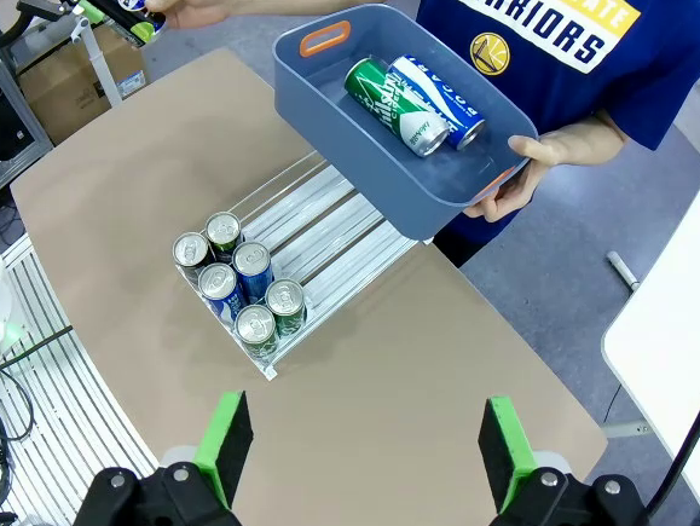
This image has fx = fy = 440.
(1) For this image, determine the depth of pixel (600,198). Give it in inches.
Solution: 80.2 in
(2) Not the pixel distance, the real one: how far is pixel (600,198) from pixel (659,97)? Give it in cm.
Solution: 182.8 cm
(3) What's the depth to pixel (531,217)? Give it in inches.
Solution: 75.9 in
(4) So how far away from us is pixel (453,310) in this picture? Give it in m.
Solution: 0.727 m
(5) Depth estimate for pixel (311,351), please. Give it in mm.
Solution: 676 mm
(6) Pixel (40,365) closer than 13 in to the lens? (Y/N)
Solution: N
